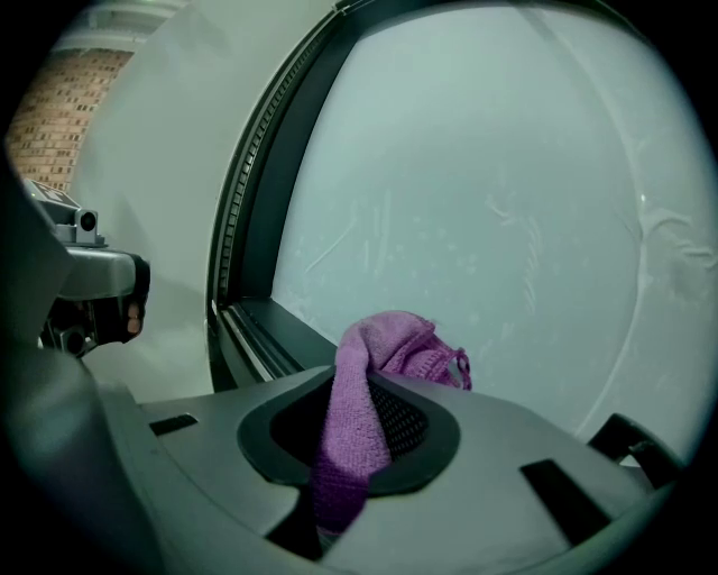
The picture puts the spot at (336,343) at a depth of 18 cm.
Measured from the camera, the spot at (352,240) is 17 cm away.
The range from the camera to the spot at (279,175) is 21 cm.
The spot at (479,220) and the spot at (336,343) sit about 18 cm from each other.
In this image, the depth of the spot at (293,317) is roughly 22 cm.
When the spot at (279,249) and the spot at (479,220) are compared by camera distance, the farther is the spot at (279,249).
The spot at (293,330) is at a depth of 19 cm.
